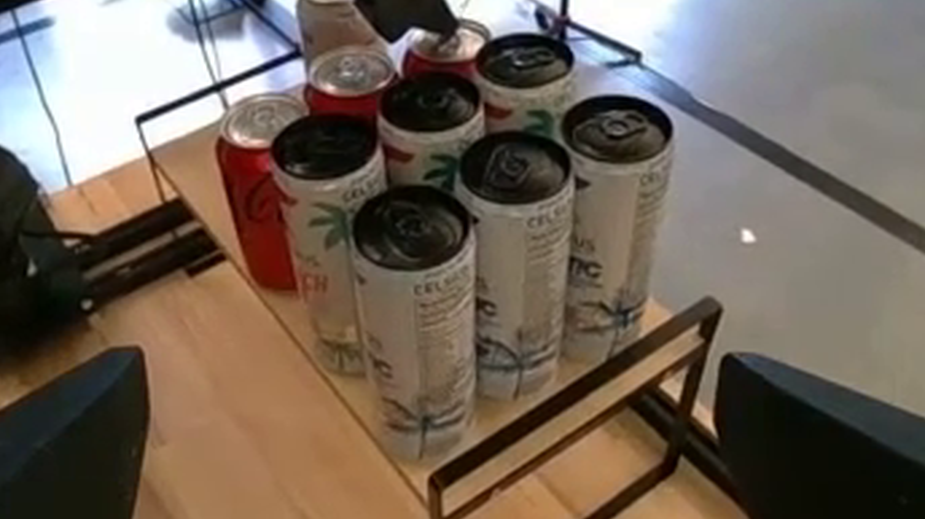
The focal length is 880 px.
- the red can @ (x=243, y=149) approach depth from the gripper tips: 0.40 m
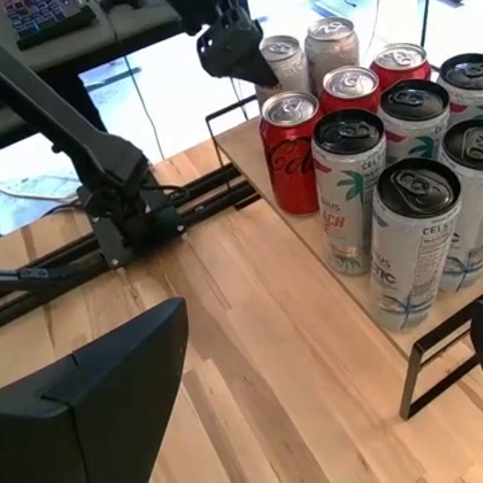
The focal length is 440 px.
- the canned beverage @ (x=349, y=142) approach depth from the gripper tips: 0.23 m
